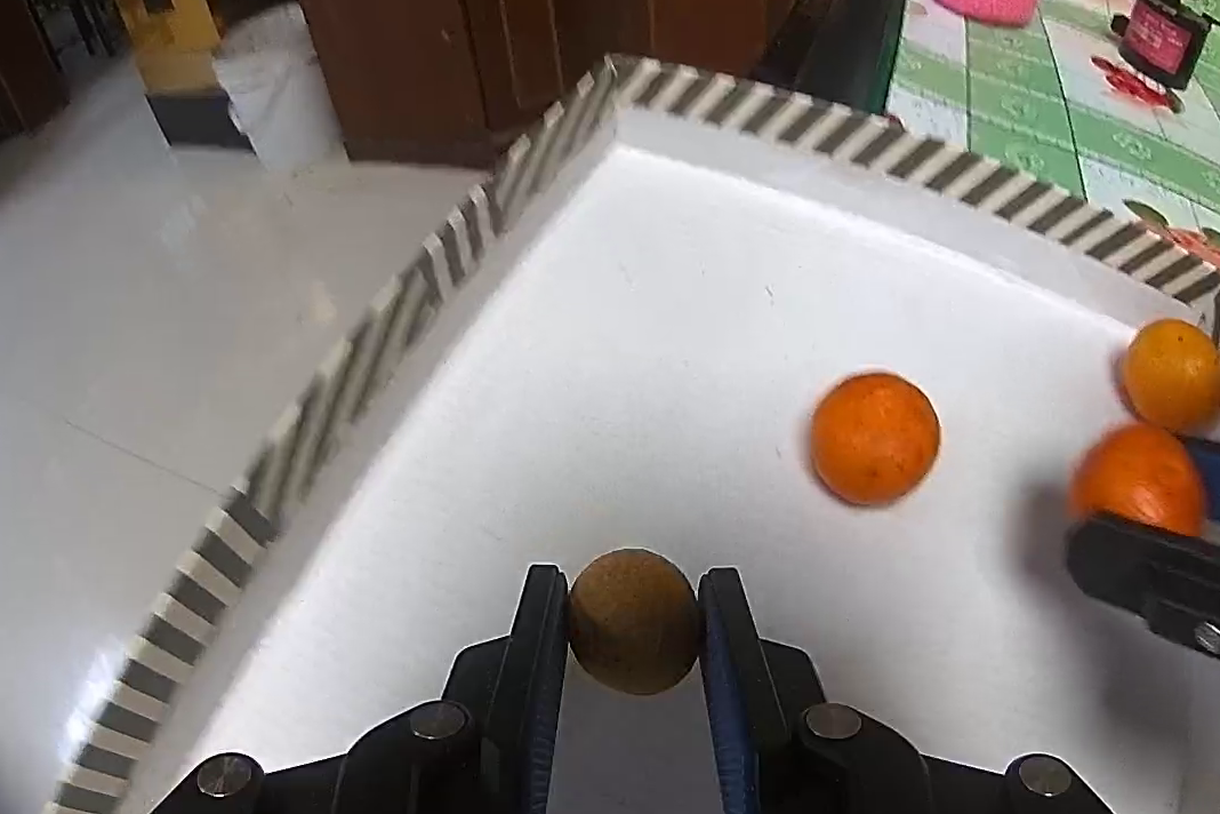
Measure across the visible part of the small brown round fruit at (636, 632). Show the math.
Actual span ≈ 2.5 cm
Endpoints: (636, 549), (636, 695)
Span in pixels = 695 - 549 = 146 px
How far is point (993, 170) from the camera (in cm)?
18.6
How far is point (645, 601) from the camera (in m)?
0.11
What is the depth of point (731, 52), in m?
1.24
